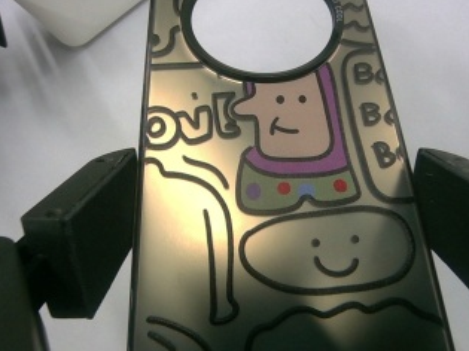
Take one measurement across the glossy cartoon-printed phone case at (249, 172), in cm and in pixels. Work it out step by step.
Physical span ≈ 7.4 cm
Opposite edges: (142, 172), (408, 172)
Span in pixels = 408 − 142 = 266 px
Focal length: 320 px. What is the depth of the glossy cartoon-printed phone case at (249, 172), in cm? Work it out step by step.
Distance = focal length × physical span / span in pixels = 320 × 7.4 / 266 = 8.9 cm
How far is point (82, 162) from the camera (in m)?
0.24
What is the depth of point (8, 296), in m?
0.05
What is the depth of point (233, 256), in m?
0.08
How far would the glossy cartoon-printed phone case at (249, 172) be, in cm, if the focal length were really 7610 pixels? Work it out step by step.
Distance = focal length × physical span / span in pixels = 7610 × 7.4 / 266 = 211.7 cm
